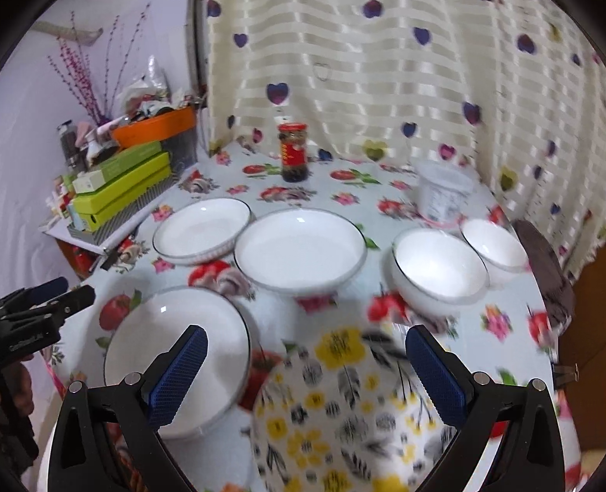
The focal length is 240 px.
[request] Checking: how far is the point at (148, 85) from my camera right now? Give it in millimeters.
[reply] About 524 mm from the camera.
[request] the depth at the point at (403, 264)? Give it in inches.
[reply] I'd say 10.6 in.
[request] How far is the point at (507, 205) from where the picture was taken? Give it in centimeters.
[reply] About 52.1 cm.
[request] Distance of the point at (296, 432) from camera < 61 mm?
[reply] no
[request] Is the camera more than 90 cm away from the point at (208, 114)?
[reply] no
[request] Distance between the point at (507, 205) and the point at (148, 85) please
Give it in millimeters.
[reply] Roughly 1194 mm in a straight line.
